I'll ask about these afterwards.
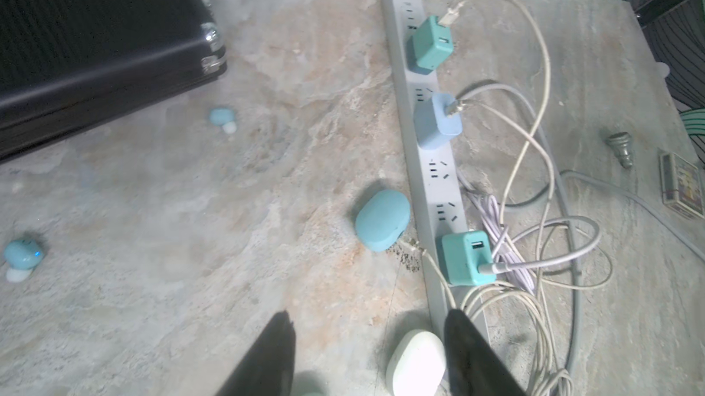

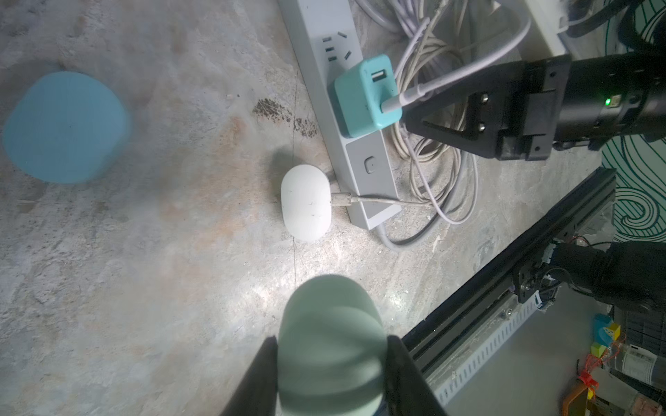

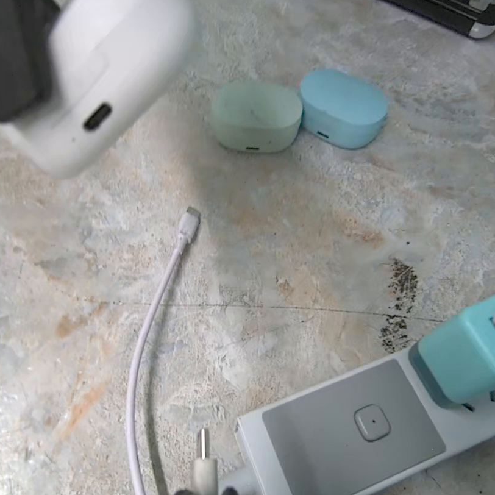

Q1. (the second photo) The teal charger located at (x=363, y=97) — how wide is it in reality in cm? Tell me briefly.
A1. About 4 centimetres.

